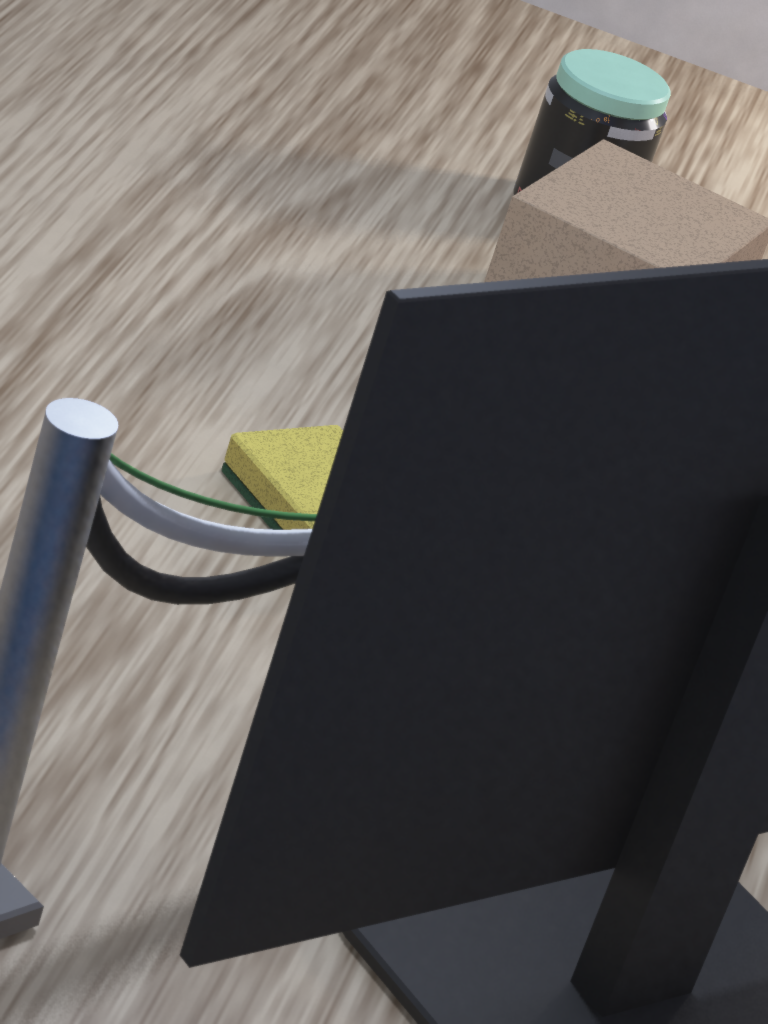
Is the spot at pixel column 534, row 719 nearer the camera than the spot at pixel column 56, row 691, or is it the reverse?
the spot at pixel column 534, row 719
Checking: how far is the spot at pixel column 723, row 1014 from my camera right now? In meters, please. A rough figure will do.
1.4 meters
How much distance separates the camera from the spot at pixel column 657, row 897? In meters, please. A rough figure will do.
1.4 meters
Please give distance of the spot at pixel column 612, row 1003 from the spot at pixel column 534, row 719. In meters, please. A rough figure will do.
0.2 meters
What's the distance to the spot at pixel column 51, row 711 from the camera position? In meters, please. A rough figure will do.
1.5 meters
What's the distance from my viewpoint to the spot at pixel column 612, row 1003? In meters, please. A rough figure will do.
1.4 meters
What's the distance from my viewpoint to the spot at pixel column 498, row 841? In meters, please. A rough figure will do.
1.3 meters
